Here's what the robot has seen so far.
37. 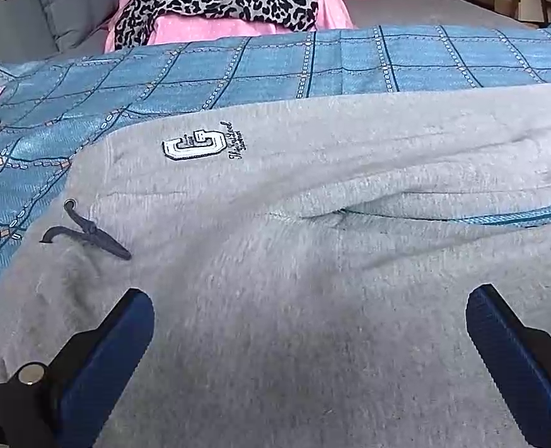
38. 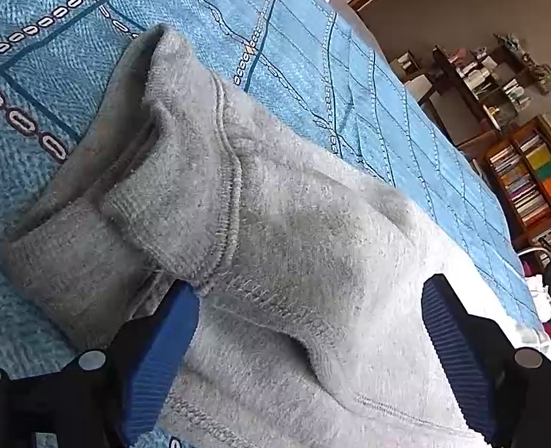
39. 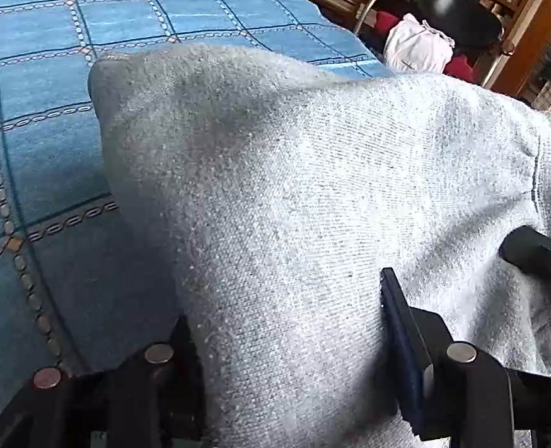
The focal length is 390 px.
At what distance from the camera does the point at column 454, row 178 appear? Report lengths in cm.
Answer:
14.5 centimeters
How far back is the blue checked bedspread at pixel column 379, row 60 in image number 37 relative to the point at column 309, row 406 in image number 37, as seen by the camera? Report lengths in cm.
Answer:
41.0 centimeters
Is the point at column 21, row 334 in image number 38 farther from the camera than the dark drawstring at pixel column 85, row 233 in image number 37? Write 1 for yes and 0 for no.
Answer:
0
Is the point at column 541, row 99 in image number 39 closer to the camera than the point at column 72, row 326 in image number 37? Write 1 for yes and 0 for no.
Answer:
0
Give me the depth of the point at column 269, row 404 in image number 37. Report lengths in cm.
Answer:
17.2 centimeters
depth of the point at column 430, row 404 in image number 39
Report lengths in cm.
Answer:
7.2 centimeters
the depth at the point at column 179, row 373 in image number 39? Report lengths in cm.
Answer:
8.1 centimeters
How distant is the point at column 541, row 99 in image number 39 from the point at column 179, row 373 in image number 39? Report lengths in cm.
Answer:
395.5 centimeters
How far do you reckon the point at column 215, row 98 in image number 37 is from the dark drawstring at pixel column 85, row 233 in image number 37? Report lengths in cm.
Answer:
33.0 centimeters
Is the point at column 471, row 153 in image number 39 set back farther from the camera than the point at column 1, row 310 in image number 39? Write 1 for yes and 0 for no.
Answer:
0
